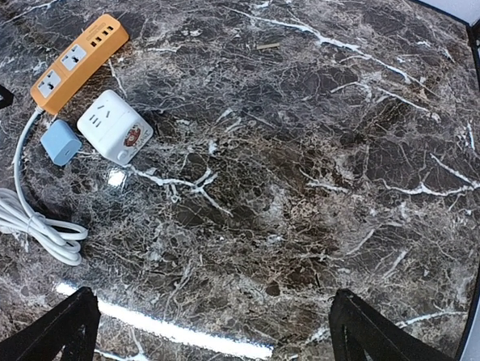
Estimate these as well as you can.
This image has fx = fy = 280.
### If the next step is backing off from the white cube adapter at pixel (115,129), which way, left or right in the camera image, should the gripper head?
right

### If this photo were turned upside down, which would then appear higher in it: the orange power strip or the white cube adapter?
the white cube adapter

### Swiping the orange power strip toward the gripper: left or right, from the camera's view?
right

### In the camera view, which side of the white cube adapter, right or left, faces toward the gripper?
right

